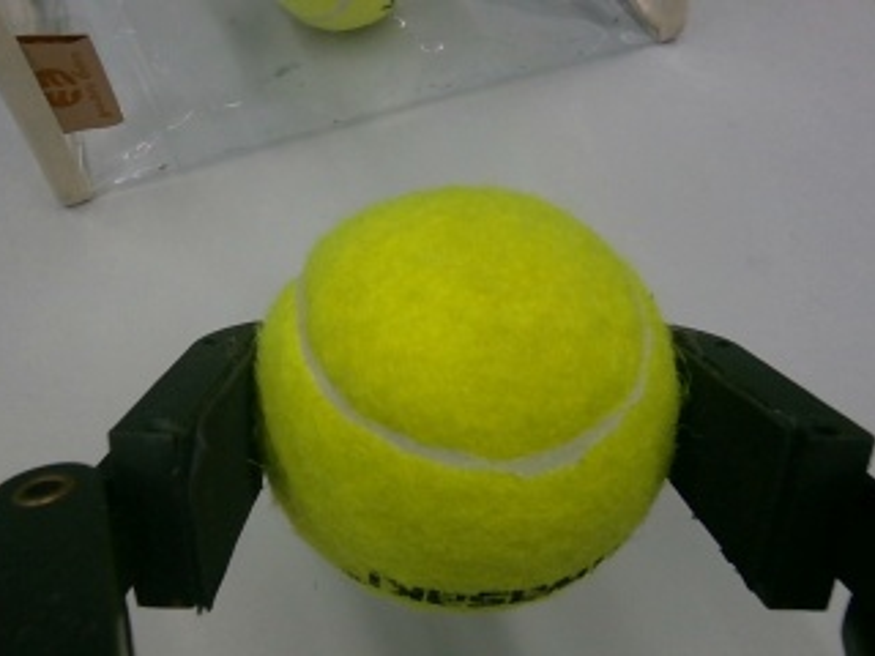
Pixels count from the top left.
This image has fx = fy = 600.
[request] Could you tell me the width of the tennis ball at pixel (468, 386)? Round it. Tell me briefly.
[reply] 5 cm, roughly.
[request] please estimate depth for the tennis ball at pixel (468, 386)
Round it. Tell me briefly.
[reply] About 6 cm from the camera.
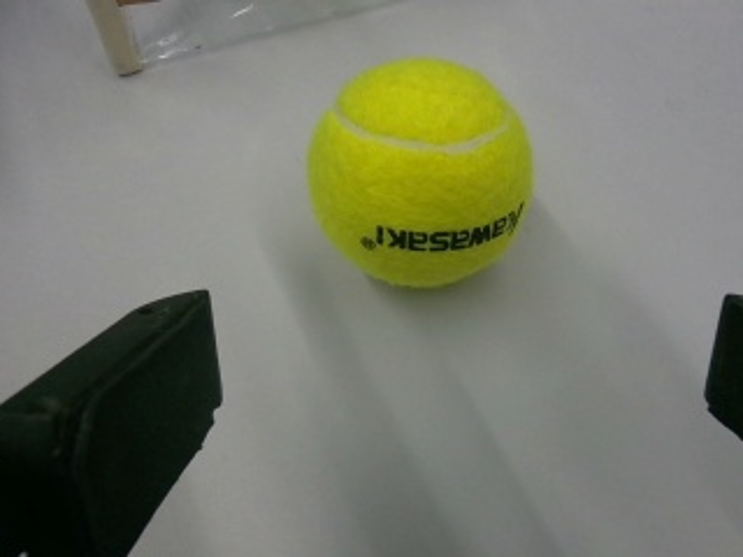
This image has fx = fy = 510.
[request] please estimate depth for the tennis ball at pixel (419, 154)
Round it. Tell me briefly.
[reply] About 12 cm from the camera.
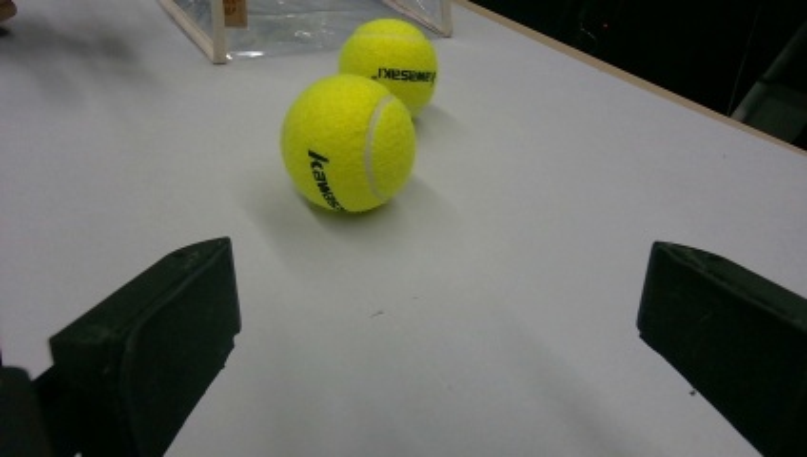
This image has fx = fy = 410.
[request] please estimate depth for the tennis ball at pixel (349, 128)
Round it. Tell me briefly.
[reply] About 18 cm from the camera.
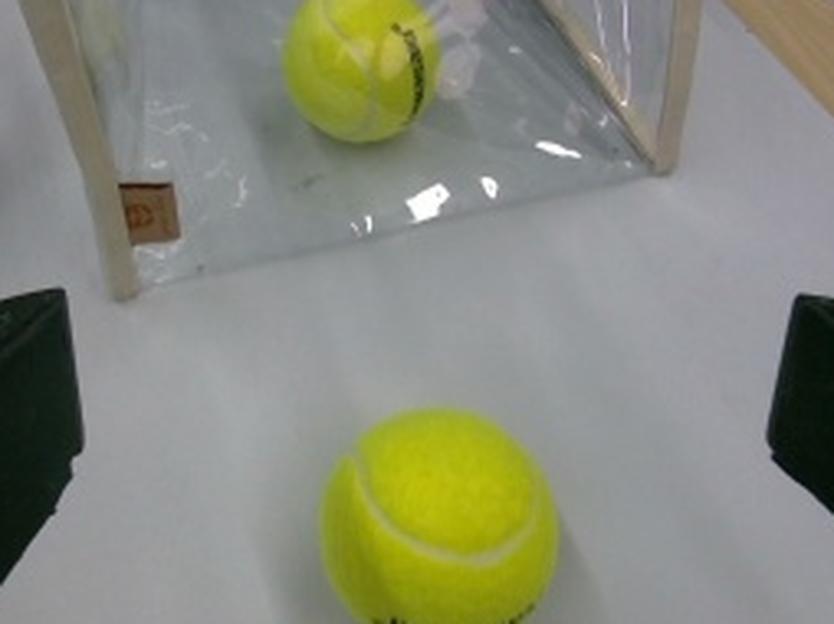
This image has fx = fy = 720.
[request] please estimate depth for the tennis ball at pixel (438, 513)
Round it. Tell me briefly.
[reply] About 17 cm from the camera.
